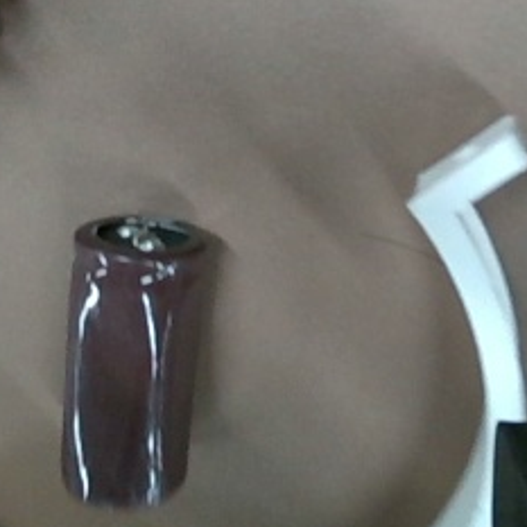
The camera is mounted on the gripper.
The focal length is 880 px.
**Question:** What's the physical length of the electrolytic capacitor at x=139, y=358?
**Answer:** 6.6 centimetres

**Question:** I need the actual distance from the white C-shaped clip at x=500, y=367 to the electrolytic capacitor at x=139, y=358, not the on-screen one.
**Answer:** 7.8 centimetres

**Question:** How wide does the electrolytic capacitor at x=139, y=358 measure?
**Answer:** 3.0 centimetres

